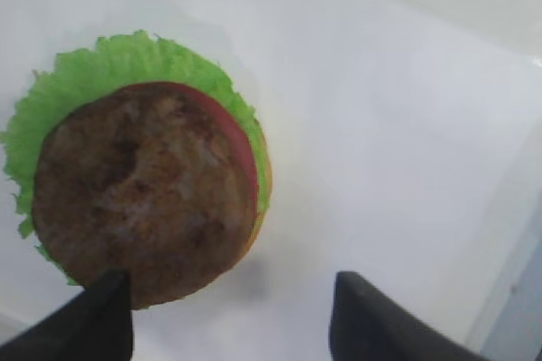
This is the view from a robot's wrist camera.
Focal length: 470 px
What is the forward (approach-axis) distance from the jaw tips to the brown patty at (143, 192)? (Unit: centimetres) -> 7.3
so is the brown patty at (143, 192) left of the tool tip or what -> yes
